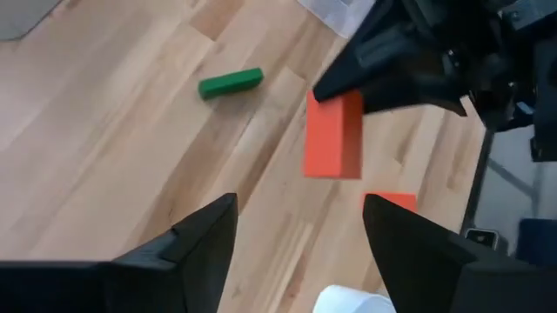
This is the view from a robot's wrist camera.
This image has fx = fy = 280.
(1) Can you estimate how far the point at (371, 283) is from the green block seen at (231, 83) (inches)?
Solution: 12
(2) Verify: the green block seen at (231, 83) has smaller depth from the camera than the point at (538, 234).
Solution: yes
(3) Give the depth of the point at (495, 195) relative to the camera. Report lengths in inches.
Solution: 68
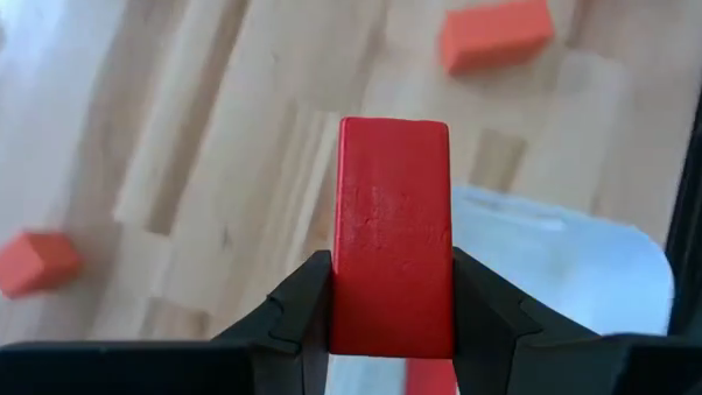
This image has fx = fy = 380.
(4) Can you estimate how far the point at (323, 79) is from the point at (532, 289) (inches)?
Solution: 8
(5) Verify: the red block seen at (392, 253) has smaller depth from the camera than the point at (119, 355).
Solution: no
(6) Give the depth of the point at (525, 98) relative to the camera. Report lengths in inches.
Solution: 10
